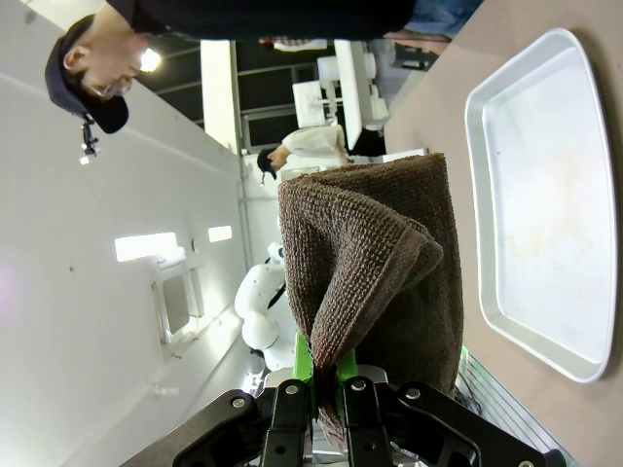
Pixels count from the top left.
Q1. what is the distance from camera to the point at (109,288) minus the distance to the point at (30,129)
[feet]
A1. 2.4 feet

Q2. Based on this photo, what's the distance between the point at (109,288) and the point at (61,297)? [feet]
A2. 1.7 feet

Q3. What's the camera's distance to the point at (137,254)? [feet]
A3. 8.8 feet

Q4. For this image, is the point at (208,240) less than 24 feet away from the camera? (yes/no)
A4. yes

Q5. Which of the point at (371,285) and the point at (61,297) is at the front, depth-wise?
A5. the point at (371,285)

